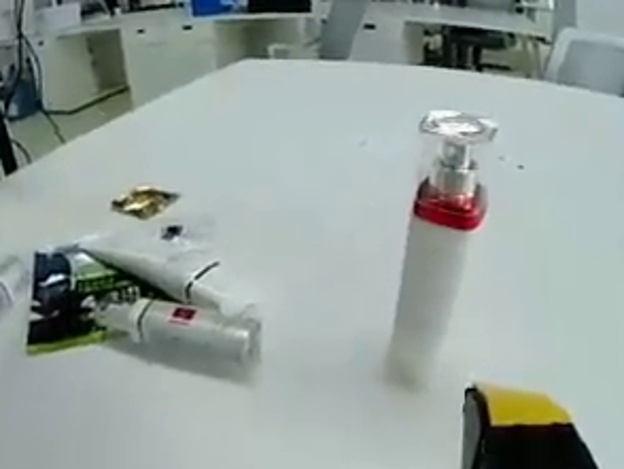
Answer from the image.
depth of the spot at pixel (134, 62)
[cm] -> About 279.1 centimetres
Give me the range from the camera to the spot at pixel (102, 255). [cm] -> About 38.8 centimetres
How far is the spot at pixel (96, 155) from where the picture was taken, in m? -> About 0.635 metres
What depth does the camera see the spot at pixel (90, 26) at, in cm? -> About 297.4 centimetres
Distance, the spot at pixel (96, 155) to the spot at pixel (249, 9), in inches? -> About 93.9 inches
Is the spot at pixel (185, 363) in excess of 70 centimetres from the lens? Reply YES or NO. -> NO
